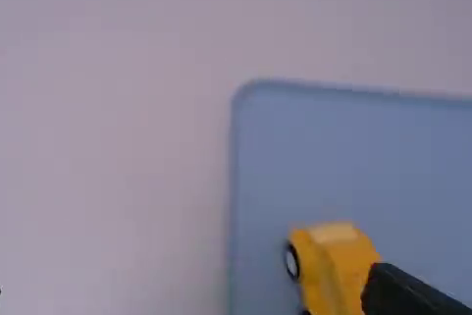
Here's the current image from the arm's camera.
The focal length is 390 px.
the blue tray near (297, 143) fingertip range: 27.8 centimetres.
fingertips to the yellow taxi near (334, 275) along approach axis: 12.0 centimetres.
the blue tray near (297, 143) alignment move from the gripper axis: 10.4 centimetres right, 7.7 centimetres down.
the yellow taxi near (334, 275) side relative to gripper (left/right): Right.
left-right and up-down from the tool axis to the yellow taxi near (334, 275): 9.9 centimetres right, 11.3 centimetres down.
